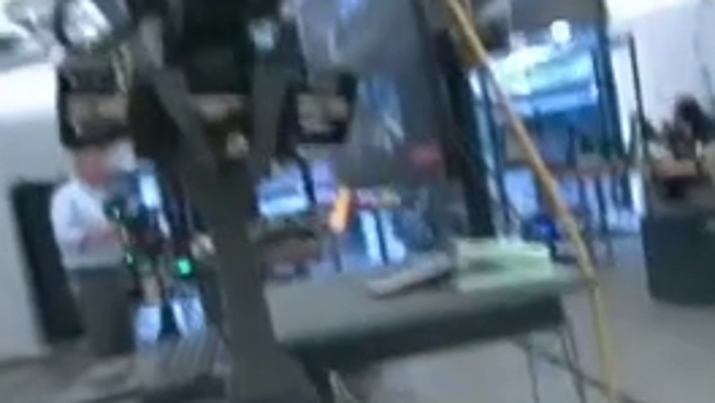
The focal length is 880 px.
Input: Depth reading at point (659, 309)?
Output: 4.83 meters
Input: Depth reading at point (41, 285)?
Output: 4.76 meters
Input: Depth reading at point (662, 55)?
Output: 5.11 meters
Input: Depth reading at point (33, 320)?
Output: 4.76 meters
